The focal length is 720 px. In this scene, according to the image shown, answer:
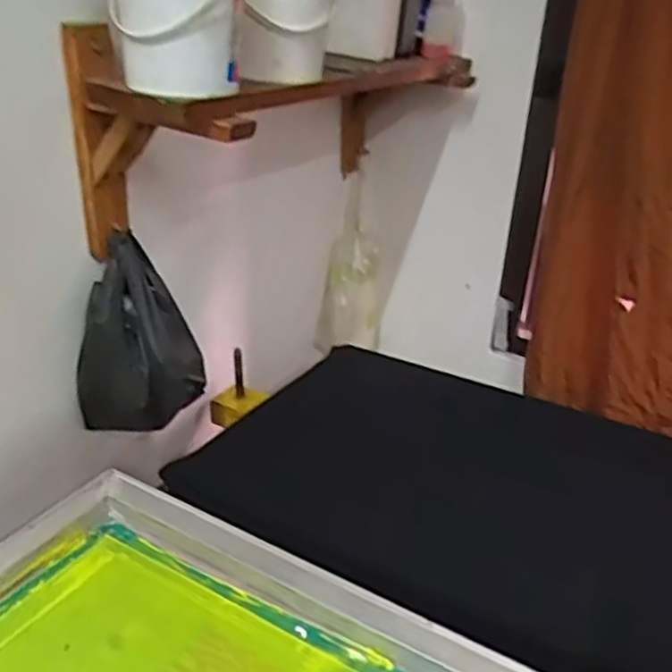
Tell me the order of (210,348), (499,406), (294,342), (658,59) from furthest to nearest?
(294,342) → (210,348) → (499,406) → (658,59)

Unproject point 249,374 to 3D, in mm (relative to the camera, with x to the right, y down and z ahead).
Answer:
(-152, 68, 1258)

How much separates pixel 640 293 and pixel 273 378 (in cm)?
61.6

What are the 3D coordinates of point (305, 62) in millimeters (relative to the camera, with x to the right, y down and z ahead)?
(-33, -294, 768)

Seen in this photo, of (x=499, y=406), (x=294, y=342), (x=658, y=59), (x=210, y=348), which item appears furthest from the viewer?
(x=294, y=342)

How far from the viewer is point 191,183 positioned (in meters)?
1.002

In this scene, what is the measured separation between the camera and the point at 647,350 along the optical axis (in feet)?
3.393

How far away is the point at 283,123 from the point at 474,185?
1.114 feet

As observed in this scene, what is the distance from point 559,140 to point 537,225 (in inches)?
7.98

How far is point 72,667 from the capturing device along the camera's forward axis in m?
0.591

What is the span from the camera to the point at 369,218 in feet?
4.192

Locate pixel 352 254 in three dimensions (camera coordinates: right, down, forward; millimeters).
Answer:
(30, -149, 1305)

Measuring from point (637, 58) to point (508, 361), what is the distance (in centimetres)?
58.2

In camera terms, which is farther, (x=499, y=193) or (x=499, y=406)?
(x=499, y=193)

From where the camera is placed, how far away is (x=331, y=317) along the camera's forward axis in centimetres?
132.1

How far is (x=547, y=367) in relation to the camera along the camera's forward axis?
1.187 metres

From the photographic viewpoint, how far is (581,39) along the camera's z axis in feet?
2.887

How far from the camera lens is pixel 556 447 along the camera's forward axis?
3.053 feet

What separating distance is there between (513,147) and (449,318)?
1.072 ft

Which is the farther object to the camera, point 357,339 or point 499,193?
point 357,339

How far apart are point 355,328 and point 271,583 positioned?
73.9 centimetres

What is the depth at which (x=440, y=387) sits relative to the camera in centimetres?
102.0

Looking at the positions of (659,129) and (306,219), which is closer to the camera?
(659,129)
